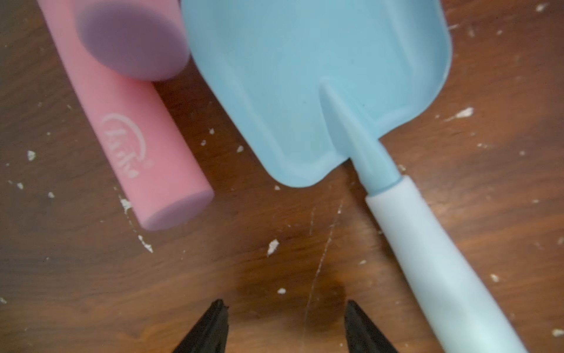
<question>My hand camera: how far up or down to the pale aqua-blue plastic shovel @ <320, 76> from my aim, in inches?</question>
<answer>Around 3.5 in up, I think.</answer>
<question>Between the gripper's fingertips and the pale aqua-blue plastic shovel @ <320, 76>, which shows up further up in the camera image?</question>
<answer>In the camera image, the pale aqua-blue plastic shovel @ <320, 76> appears further up.</answer>
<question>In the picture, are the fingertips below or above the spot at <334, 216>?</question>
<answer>In the picture, the fingertips are below the spot at <334, 216>.</answer>
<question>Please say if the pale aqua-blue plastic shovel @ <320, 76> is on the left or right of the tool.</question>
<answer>Looks like right.</answer>
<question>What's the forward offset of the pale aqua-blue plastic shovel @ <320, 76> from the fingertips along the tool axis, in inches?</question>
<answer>1.0 in.</answer>
